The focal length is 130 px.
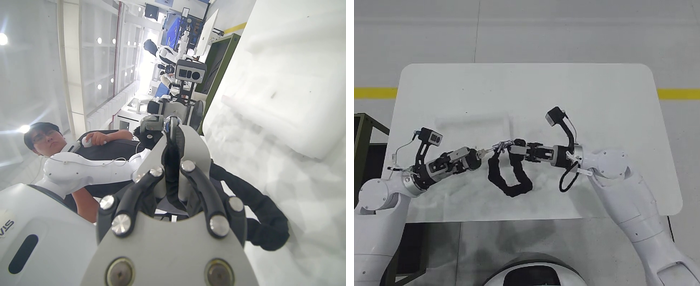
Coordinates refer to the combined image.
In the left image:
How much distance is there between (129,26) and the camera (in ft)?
19.449

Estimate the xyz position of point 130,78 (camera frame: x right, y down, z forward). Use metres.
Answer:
(-2.250, -3.166, 6.973)

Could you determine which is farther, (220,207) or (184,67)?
(184,67)

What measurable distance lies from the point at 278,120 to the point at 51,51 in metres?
6.133

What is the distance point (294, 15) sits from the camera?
21.8 centimetres

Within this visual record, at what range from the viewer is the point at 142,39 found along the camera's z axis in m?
6.147

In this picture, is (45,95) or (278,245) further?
(45,95)

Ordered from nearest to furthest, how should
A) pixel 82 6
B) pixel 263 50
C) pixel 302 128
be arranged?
pixel 302 128 → pixel 263 50 → pixel 82 6

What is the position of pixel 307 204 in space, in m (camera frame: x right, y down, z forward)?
(0.171, 0.085, 0.149)

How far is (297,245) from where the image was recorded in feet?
0.476

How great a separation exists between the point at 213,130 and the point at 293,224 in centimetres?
34.2

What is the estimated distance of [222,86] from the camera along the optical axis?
473mm

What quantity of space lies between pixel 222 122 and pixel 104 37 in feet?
23.404

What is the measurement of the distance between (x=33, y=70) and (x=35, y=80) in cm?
28.1

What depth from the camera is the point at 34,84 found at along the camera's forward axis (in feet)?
11.987

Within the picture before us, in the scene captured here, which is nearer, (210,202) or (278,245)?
(210,202)

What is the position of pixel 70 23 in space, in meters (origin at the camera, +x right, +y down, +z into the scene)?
(-3.325, -3.689, 3.819)

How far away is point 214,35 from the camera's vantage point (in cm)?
214.6

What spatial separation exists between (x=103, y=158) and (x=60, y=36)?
18.649 feet

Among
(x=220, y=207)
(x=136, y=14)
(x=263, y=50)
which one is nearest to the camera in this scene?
(x=220, y=207)

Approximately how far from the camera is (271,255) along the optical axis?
172 mm

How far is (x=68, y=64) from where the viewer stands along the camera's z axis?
437.1 centimetres

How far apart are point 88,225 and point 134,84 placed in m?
7.334
